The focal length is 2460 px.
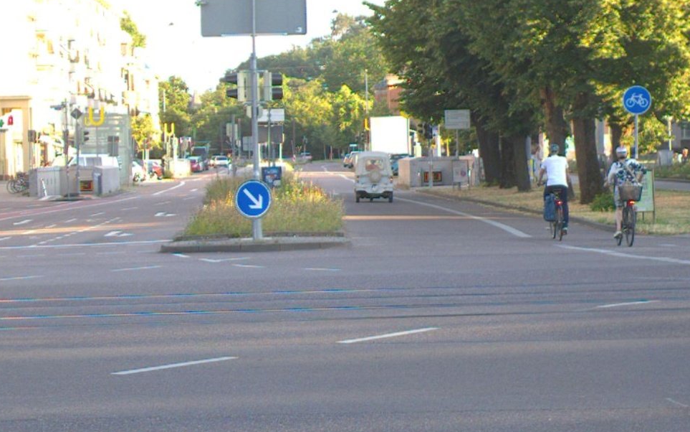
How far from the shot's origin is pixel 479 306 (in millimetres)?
23884

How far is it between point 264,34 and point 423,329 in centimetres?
2564

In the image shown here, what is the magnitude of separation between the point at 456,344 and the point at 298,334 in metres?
1.80

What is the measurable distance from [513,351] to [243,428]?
517cm

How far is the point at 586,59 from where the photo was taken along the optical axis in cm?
6105

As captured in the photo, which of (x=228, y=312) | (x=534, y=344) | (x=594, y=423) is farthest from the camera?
(x=228, y=312)

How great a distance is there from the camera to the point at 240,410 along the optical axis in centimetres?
1532

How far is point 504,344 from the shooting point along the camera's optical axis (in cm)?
1953

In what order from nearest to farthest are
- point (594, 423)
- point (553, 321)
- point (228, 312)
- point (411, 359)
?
point (594, 423)
point (411, 359)
point (553, 321)
point (228, 312)

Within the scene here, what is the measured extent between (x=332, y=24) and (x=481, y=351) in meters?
27.6

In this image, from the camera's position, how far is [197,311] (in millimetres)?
24212

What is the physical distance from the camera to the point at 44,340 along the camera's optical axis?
20625mm

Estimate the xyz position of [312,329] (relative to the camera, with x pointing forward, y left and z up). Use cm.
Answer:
(2117, 28, -97)

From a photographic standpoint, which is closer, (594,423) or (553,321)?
(594,423)

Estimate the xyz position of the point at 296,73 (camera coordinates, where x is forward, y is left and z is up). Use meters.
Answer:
(46.20, 0.92, 2.67)

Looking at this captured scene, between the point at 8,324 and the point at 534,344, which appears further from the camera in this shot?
the point at 8,324

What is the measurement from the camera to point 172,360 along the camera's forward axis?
1849cm

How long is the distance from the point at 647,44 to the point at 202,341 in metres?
41.3

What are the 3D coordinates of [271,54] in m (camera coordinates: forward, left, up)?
(46.01, 1.38, 3.00)

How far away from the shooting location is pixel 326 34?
46.2 meters

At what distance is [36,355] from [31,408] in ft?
12.2

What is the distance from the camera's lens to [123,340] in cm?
2050

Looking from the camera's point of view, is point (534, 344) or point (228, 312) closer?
point (534, 344)
